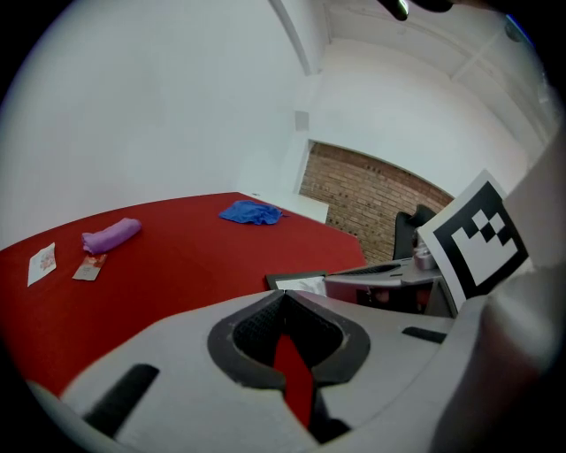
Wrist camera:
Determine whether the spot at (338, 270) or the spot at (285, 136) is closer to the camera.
the spot at (338, 270)

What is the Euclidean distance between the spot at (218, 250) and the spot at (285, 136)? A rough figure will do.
51 inches

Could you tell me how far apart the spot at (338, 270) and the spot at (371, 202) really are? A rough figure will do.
59 inches

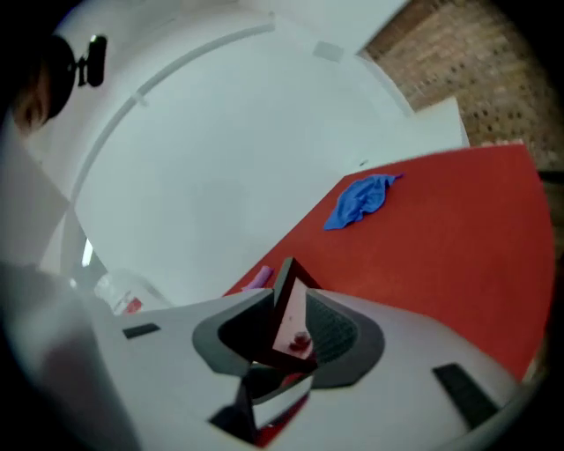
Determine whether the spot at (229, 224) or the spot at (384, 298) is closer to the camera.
the spot at (384, 298)

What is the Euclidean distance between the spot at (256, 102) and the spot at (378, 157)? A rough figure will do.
29 inches

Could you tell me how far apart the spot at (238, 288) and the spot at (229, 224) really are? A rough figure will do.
13 inches

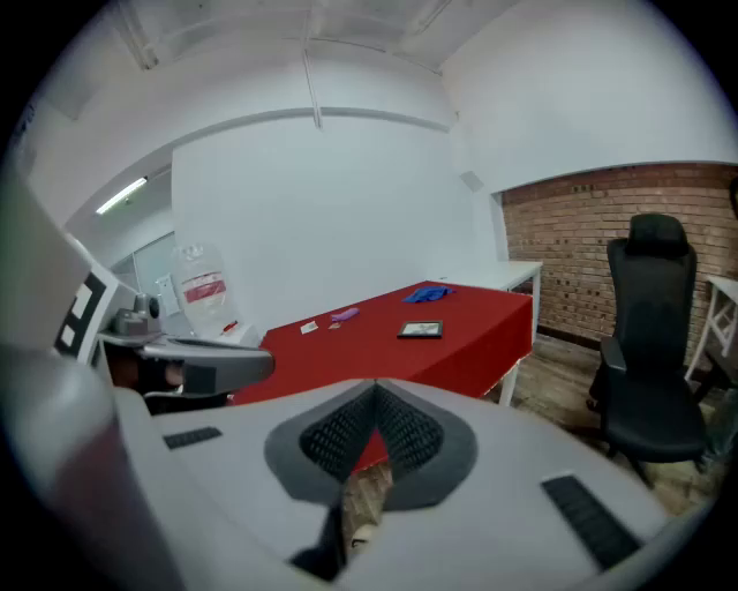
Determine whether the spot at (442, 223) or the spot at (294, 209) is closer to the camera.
the spot at (294, 209)

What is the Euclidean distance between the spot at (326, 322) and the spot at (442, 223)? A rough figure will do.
48 inches

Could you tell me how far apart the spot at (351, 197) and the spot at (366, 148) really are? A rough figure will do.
17 inches

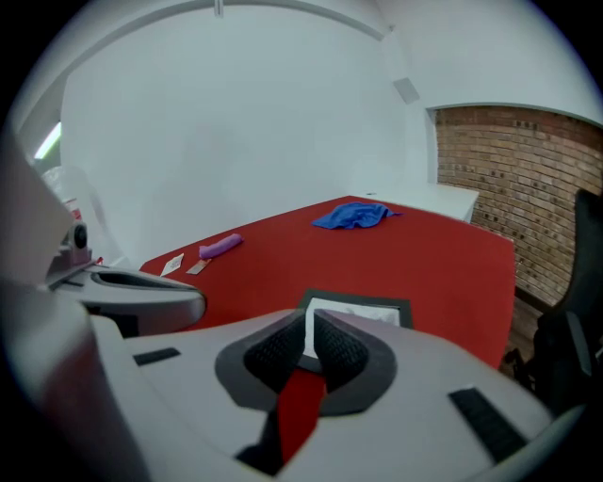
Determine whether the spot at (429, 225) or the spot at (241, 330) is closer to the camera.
the spot at (241, 330)

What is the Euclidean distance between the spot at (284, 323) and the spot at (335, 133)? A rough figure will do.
35 inches

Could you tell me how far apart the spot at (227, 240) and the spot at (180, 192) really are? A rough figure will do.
14 inches

